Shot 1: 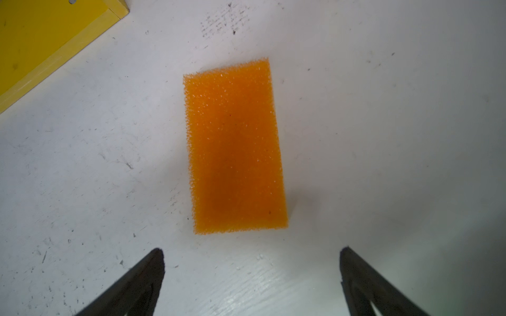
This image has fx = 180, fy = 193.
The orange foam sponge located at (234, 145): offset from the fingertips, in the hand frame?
0.5 in left / 1.4 in up / 2.2 in forward.
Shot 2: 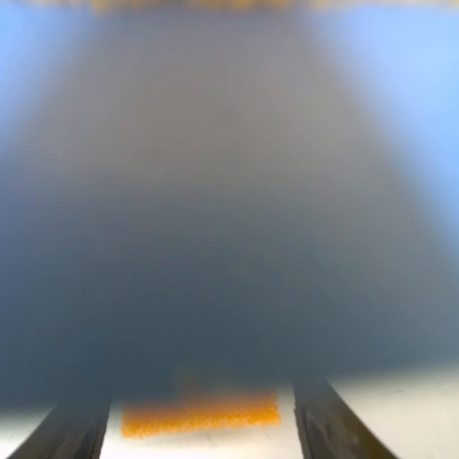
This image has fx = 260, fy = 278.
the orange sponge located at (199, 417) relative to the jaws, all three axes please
0.1 in left / 2.1 in down / 0.6 in forward.
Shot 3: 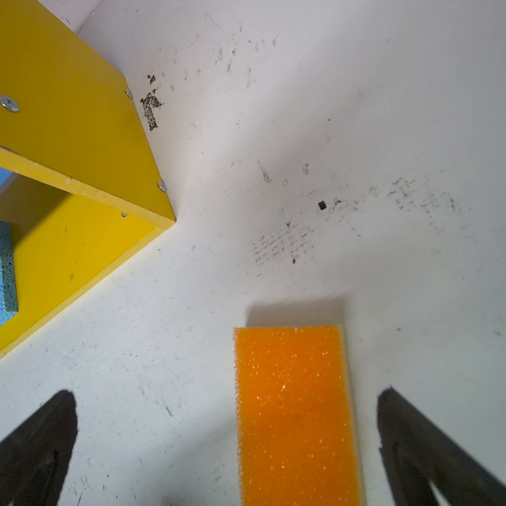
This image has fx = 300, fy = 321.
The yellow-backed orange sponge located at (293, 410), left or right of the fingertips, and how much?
1.5 in right.
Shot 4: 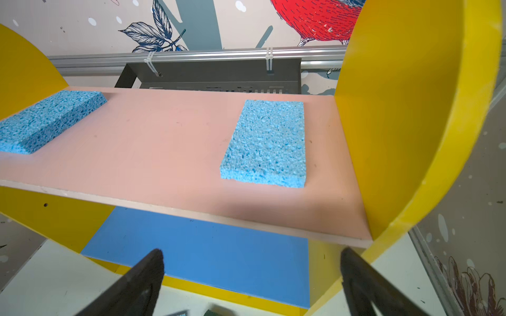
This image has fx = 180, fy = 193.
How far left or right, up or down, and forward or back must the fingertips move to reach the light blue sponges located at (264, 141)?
0.4 in right / 0.8 in up / 4.0 in forward.
